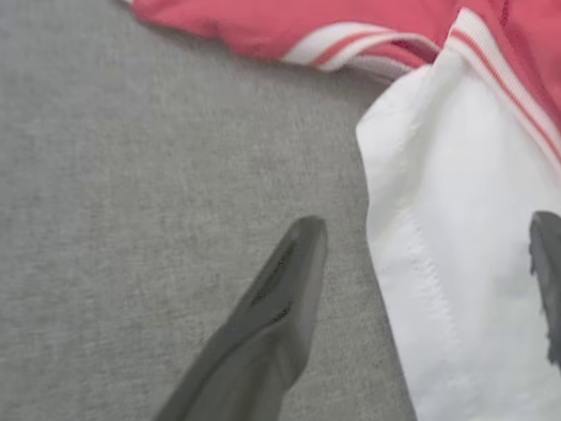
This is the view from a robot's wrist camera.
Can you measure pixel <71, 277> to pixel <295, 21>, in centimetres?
11.4 centimetres
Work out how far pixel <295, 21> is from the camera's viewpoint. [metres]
0.197 metres
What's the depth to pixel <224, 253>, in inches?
6.3 inches
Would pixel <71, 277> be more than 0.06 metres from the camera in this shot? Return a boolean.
true
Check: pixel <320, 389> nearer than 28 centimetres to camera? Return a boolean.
true
